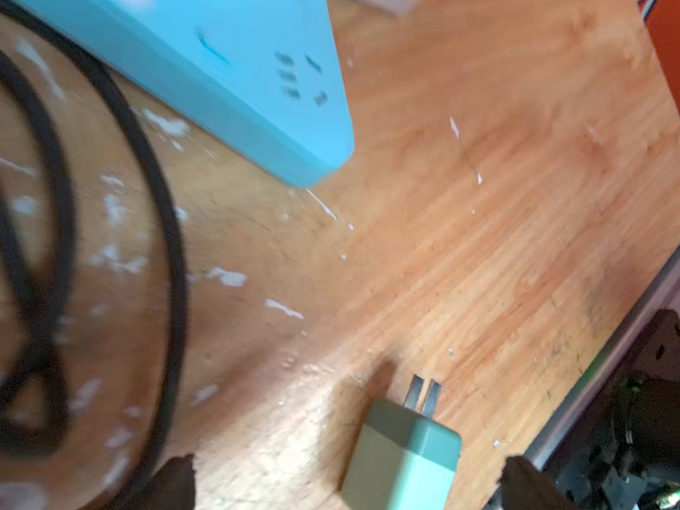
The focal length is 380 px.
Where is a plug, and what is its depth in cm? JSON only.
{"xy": [404, 476], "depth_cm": 14.6}
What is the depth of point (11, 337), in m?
0.129
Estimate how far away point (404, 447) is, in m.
0.150
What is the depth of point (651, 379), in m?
0.265
